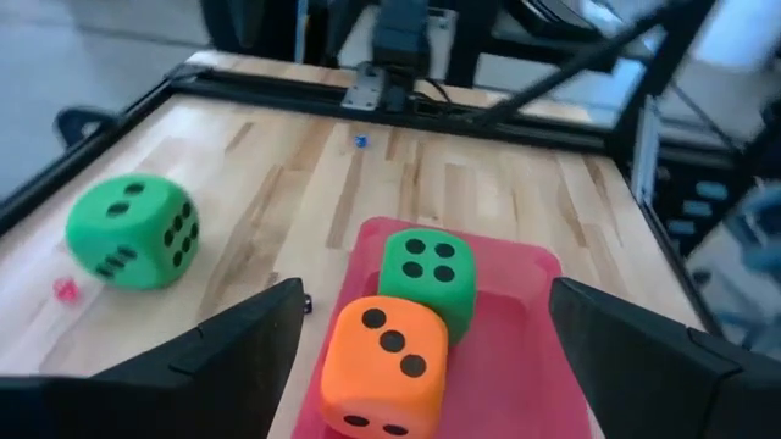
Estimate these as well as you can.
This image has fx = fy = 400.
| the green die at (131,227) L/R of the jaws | left |
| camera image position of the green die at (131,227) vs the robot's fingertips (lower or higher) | higher |
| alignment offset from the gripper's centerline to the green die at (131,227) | left 9 inches, then down 2 inches |
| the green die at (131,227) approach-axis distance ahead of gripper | 8 inches |
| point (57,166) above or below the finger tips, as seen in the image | above |
